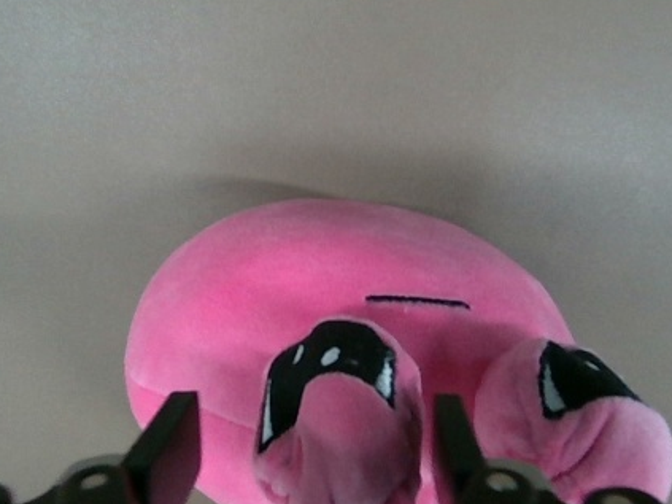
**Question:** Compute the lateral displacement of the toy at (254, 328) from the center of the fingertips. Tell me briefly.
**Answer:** 2.2 centimetres to the left, approximately.

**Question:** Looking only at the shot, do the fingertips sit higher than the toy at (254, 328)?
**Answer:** No.

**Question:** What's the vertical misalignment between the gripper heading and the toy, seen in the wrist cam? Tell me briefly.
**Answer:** About 2.1 centimetres up.

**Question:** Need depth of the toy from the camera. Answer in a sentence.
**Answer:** It's roughly 20.2 centimetres from the lens.

